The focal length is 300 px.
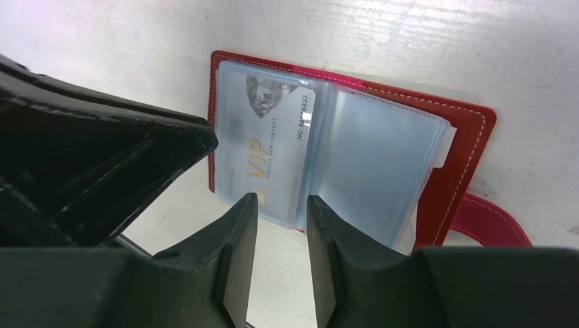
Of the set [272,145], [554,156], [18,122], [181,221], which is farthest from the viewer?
[181,221]

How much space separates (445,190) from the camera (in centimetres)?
14.4

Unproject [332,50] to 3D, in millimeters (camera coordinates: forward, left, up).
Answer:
(154, -23, 59)

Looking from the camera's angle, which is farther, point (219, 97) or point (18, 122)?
point (219, 97)

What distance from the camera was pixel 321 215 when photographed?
108 mm

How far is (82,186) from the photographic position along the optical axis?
0.120 m

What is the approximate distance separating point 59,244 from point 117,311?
10.8 cm

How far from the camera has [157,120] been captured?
13.3cm

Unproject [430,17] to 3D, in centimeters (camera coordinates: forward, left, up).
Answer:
(12.9, -6.3, 6.4)

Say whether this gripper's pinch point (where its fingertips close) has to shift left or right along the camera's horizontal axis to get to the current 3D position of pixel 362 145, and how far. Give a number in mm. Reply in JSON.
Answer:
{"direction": "right", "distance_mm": 39}

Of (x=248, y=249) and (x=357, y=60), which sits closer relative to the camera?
(x=248, y=249)

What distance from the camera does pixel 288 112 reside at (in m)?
0.164

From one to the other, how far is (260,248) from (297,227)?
0.168ft

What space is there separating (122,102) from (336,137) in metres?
0.104

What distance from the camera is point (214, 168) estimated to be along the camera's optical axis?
219mm

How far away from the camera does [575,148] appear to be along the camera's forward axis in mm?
119

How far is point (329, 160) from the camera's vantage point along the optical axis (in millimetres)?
165

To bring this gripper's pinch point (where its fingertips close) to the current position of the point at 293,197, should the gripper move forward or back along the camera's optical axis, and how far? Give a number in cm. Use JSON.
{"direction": "forward", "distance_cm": 3.2}

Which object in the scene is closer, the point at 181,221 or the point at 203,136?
the point at 203,136

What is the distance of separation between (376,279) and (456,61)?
12.2cm

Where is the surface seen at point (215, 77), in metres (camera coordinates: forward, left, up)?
(0.197, 0.048, 0.057)

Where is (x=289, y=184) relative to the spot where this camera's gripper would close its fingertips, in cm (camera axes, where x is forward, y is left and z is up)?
(3.1, -0.5, 0.5)

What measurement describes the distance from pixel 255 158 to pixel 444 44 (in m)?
0.116

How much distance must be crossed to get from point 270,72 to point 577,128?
0.455 ft

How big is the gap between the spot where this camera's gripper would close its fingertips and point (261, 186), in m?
0.045

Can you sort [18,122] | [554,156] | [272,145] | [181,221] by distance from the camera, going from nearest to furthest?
[18,122], [554,156], [272,145], [181,221]

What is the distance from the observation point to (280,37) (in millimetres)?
166
